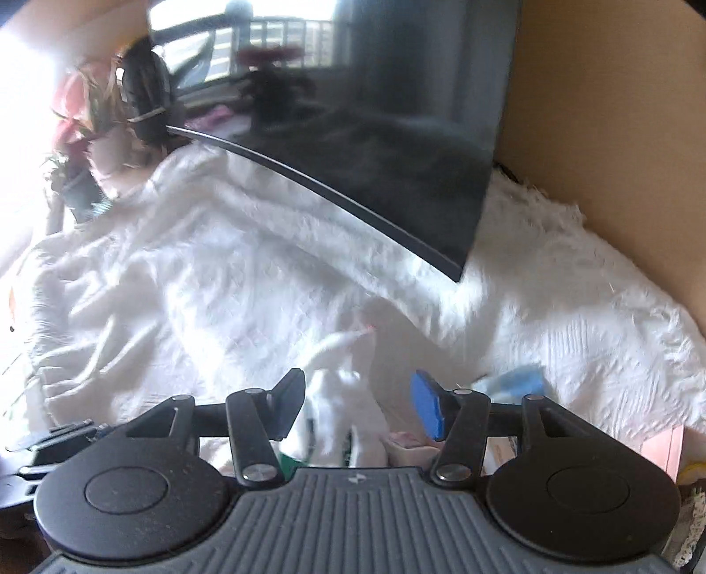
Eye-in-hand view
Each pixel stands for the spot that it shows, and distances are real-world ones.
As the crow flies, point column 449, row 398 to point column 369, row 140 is 0.221 meters.
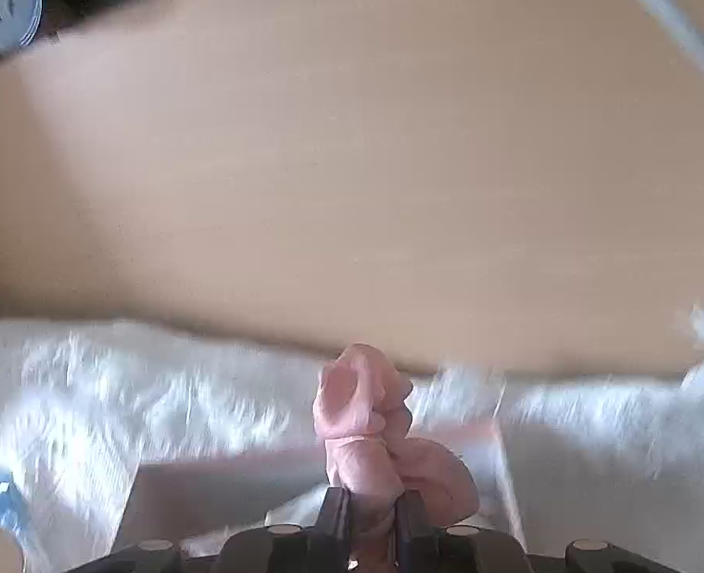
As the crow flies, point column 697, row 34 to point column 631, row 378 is 0.200 meters.
